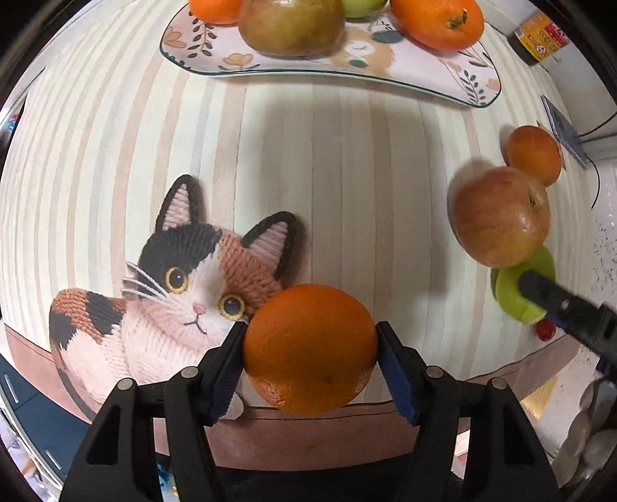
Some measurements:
camera-nearest of the orange seen at x=310, y=348 and the spot at x=413, y=433 = the orange seen at x=310, y=348
more remote of the spot at x=270, y=148 and the spot at x=496, y=189 = the spot at x=270, y=148
distance from camera to the spot at x=398, y=176 = 13 cm
the spot at x=364, y=295 distance from lens = 14 cm
measured distance the spot at x=270, y=148 to the orange seen at x=310, y=348 = 11 cm
the spot at x=406, y=295 depth value = 14 cm
